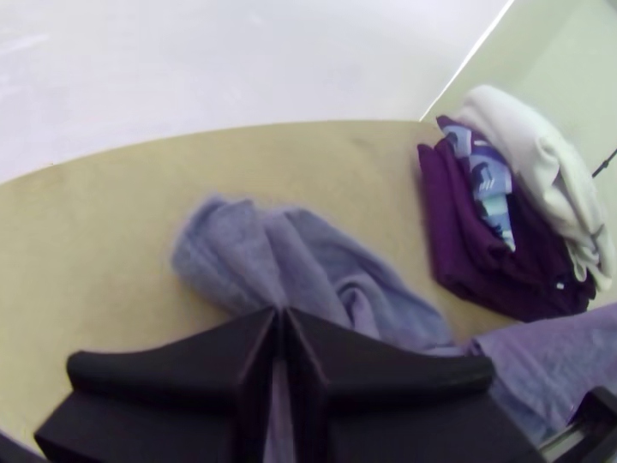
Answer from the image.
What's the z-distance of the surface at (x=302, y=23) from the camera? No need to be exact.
Approximately 12 in.

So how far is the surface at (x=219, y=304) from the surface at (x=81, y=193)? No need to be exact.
Approximately 5 in.

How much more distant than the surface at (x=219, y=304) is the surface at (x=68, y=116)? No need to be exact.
Approximately 2 in.

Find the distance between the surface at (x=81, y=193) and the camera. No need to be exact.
Approximately 6 in.

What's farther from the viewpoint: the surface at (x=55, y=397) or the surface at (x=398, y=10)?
The surface at (x=398, y=10).

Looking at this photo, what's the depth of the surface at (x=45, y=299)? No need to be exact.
Approximately 4 in.

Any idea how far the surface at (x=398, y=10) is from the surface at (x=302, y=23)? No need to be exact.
Approximately 8 in.

